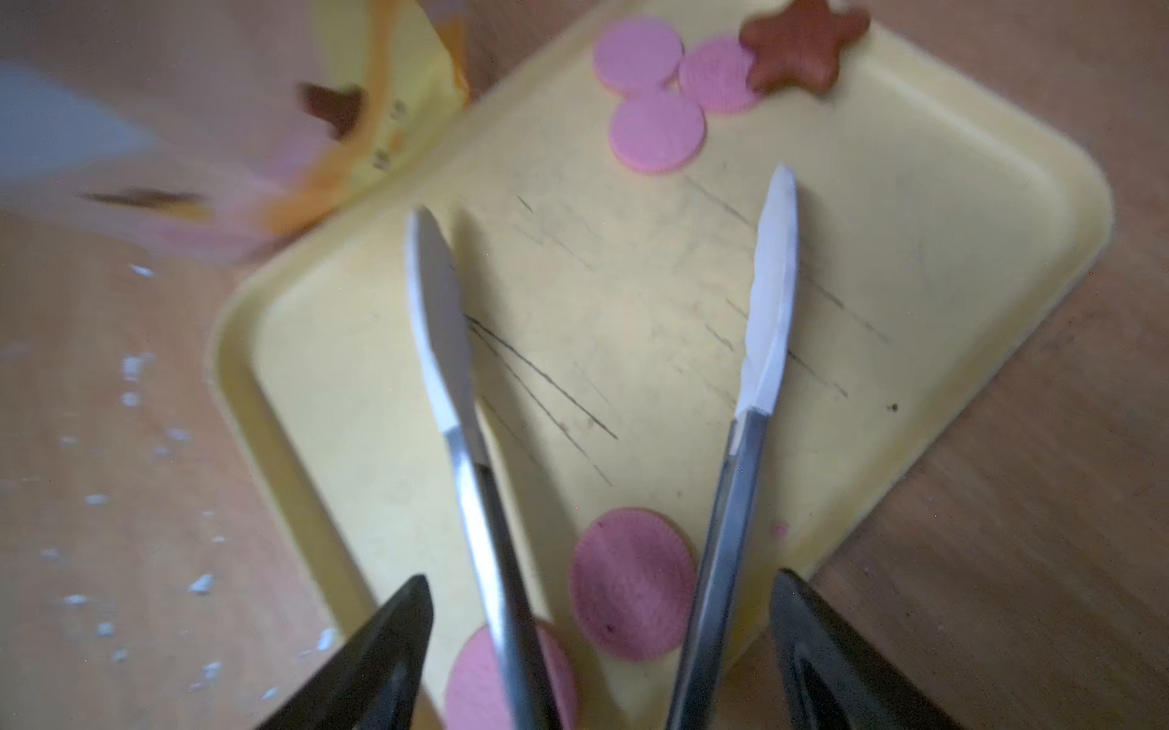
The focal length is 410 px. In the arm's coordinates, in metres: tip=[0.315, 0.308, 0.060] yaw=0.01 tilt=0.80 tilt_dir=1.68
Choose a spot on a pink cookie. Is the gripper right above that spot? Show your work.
Pink cookie: at (635, 576)
Where the gripper would land: (606, 569)
Error right in the picture ≈ 0.010 m
Error up in the picture ≈ -0.002 m
Picture right, in the arm's axes = (cos(yaw), sin(yaw)) = (cos(0.01), sin(0.01)) = (1.000, 0.010)
Picture up, in the arm's axes = (-sin(yaw), cos(yaw)) = (-0.010, 1.000)
Move = error right × picture right + error up × picture up = 0.010 × (1.000, 0.010) + (-0.002) × (-0.010, 1.000) = (0.010, -0.002) m
New position = tip + move = (0.315, 0.308) + (0.010, -0.002) = (0.325, 0.306) m
Distance to move = √(0.010² + (-0.002)²) = 0.010 m
Lined up (within 0.02 m)? 0.010 < 0.02, so yes
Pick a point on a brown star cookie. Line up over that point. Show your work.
Brown star cookie: at (797, 39)
Where the gripper would land: (606, 569)
Error right in the picture ≈ 0.085 m
Error up in the picture ≈ 0.201 m
Picture right, in the arm's axes = (cos(yaw), sin(yaw)) = (cos(0.01), sin(0.01)) = (1.000, 0.010)
Picture up, in the arm's axes = (-sin(yaw), cos(yaw)) = (-0.010, 1.000)
Move = error right × picture right + error up × picture up = 0.085 × (1.000, 0.010) + 0.201 × (-0.010, 1.000) = (0.083, 0.202) m
New position = tip + move = (0.315, 0.308) + (0.083, 0.202) = (0.398, 0.510) m
Distance to move = √(0.083² + 0.202²) = 0.218 m
Already lined up (within 0.02 m)? 0.218 ≥ 0.02, so no
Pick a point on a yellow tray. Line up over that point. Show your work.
Yellow tray: at (956, 208)
Where the gripper would land: (606, 569)
Error right in the picture ≈ 0.139 m
Error up in the picture ≈ 0.126 m
Picture right, in the arm's axes = (cos(yaw), sin(yaw)) = (cos(0.01), sin(0.01)) = (1.000, 0.010)
Picture up, in the arm's axes = (-sin(yaw), cos(yaw)) = (-0.010, 1.000)
Move = error right × picture right + error up × picture up = 0.139 × (1.000, 0.010) + 0.126 × (-0.010, 1.000) = (0.138, 0.127) m
New position = tip + move = (0.315, 0.308) + (0.138, 0.127) = (0.453, 0.435) m
Distance to move = √(0.138² + 0.127²) = 0.188 m
Already lined up (within 0.02 m)? 0.188 ≥ 0.02, so no
